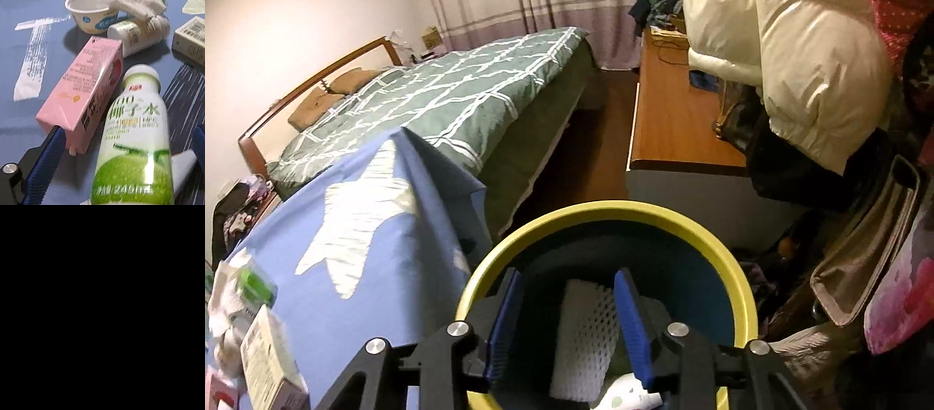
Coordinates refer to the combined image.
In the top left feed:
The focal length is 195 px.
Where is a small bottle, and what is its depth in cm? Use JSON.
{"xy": [131, 35], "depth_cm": 24.4}
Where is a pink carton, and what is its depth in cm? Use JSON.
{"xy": [80, 92], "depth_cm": 16.8}
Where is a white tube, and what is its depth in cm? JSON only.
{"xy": [181, 167], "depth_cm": 14.4}
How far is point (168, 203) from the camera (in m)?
0.09
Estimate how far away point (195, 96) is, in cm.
22.7
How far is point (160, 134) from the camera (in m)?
0.13
